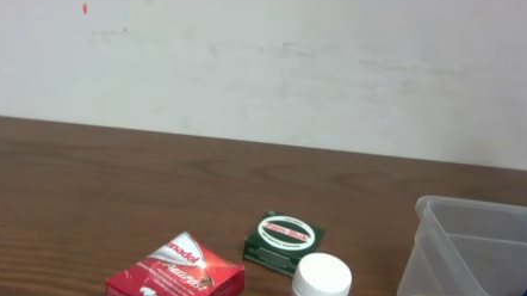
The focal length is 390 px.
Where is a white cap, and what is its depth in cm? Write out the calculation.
Pixel: (322, 278)
Endpoints: (293, 276), (347, 292)
Size in the image = √((347 - 293)² + (292 - 276)²) = 56 px
Real size ≈ 2.9 cm
Depth = focal length · real size / size in the image = 390 · 2.9 / 56 = 20.2 cm
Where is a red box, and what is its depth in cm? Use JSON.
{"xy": [168, 294], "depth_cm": 27.9}
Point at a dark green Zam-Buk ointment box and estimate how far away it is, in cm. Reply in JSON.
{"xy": [285, 238], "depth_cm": 37.1}
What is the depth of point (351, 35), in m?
0.536
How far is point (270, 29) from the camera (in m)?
0.532
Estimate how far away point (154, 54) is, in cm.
55.1
